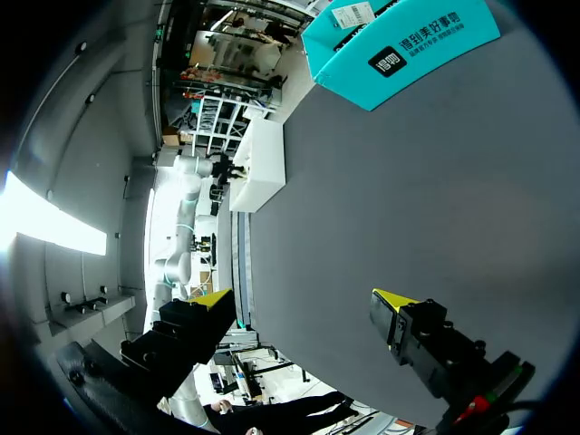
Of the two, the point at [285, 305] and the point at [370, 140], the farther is the point at [285, 305].
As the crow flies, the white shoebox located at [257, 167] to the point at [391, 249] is 20.5 in.
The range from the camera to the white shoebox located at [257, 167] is 25.3 in.
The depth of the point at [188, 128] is 123.4 in.
